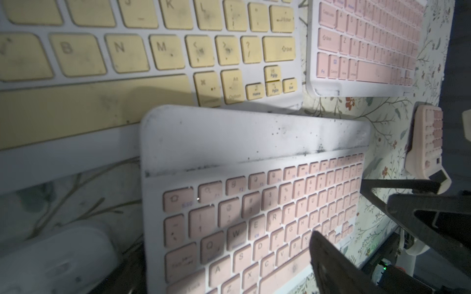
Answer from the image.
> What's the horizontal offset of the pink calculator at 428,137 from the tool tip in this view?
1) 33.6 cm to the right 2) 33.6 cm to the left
1
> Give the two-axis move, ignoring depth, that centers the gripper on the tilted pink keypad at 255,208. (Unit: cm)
1.3 cm to the right; 0.4 cm up
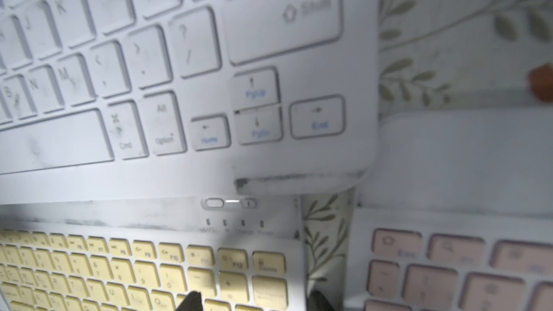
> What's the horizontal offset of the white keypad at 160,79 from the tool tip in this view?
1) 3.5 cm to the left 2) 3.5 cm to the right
1
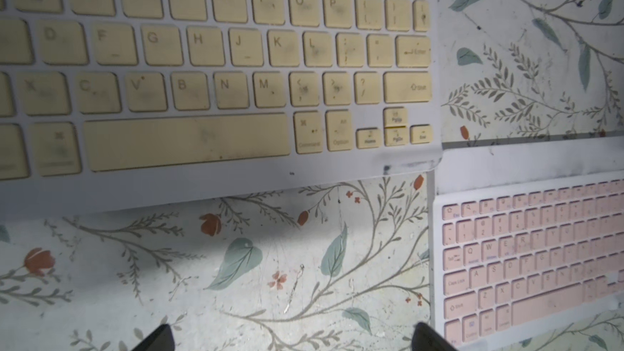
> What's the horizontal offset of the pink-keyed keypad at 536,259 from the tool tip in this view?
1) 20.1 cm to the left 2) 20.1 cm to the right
2
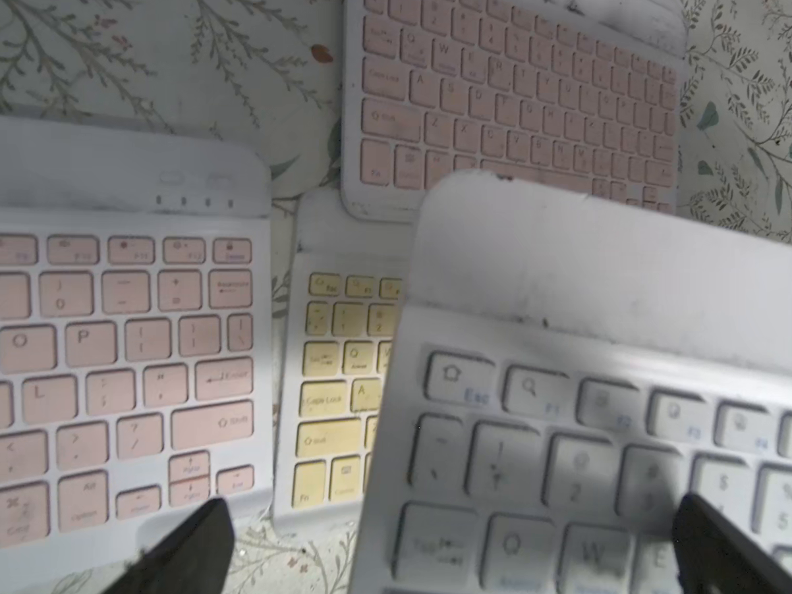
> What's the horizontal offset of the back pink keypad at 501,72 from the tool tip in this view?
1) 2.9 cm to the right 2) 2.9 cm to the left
1
